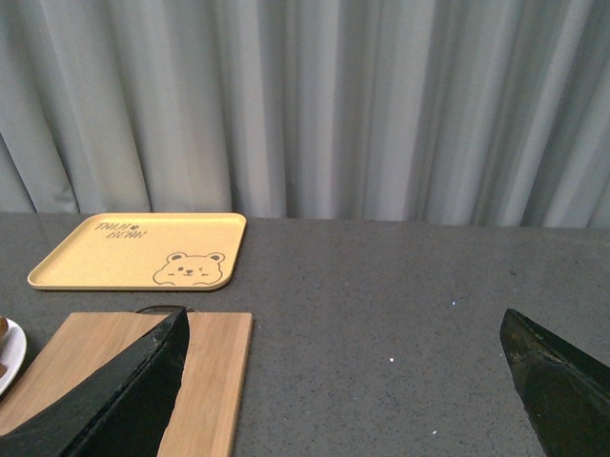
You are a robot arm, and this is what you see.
How far away from the viewer does the spot at column 567, row 422 sit?
7.8 cm.
What's the depth of the spot at column 524, row 108 in this frame?
64.9 cm.
Let me know whether the spot at column 273, row 407 is farther from the camera than 30 cm.
Yes.
What is the distance between the camera and the spot at column 13, row 315?
51.4 cm.
